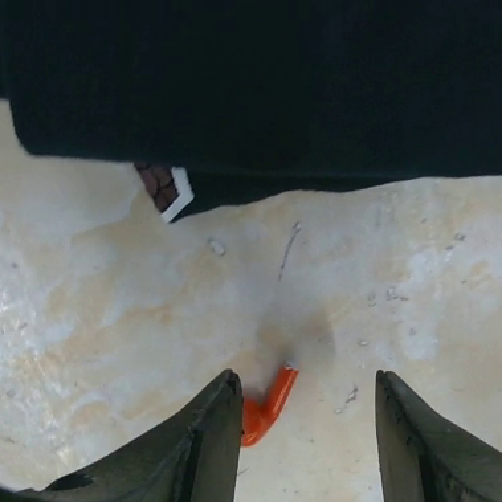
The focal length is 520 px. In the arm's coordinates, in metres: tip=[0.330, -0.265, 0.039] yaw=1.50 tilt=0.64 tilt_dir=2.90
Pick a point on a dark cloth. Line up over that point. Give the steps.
Dark cloth: pixel (270, 98)
Where the gripper would land: (300, 358)
Error right in the picture ≈ -0.011 m
Error up in the picture ≈ 0.073 m
Picture right, in the arm's axes = (cos(yaw), sin(yaw)) = (cos(1.50), sin(1.50)) = (0.071, 0.997)
Picture up, in the arm's axes = (-sin(yaw), cos(yaw)) = (-0.997, 0.071)
Move = error right * picture right + error up * picture up = -0.011 * (0.071, 0.997) + 0.073 * (-0.997, 0.071) = (-0.074, -0.006) m
New position = tip + move = (0.330, -0.265) + (-0.074, -0.006) = (0.256, -0.271) m
Distance to move = sqrt((-0.074)^2 + (-0.006)^2) = 0.074 m
Lined up before the move (within 0.02 m)? 0.074 >= 0.02, so no
